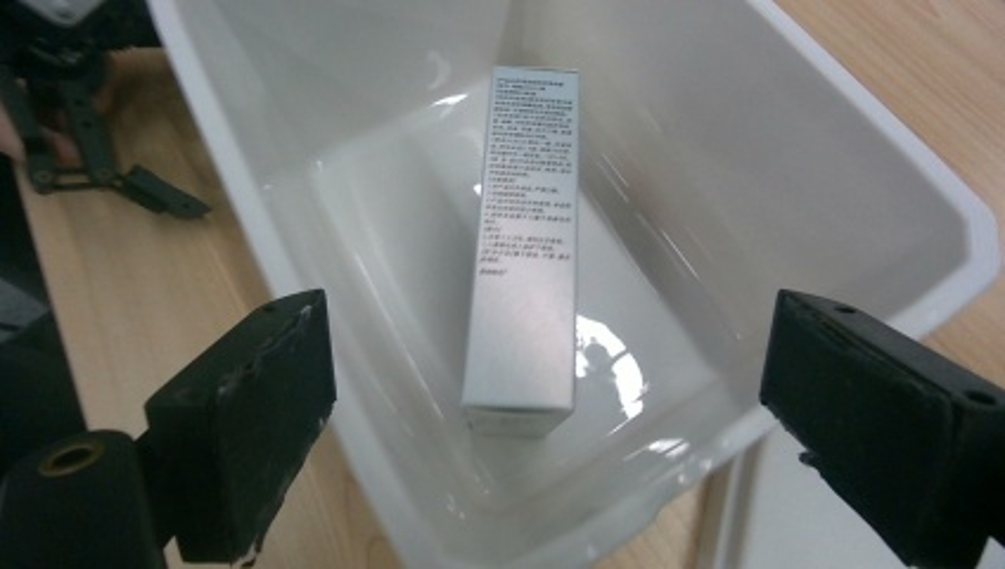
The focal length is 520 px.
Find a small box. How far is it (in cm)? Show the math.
Position in the image: (522, 250)
Opposite edges: (478, 239), (577, 247)
Span in pixels = sqrt((577 - 478)^2 + (247 - 239)^2) = 99 px
Real span ≈ 3.3 cm
Depth = focal length * real span / span in pixels = 520 * 3.3 / 99 = 17.3 cm
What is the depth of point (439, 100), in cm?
30.7
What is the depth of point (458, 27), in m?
0.27
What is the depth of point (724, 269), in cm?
25.8
